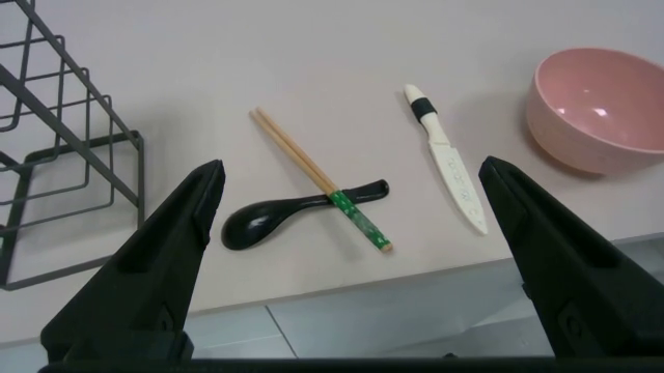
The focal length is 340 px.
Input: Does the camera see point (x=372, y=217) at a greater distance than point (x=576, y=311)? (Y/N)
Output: Y
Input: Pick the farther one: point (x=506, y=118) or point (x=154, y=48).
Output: Point (x=154, y=48)
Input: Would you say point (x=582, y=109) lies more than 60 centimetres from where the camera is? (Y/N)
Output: N
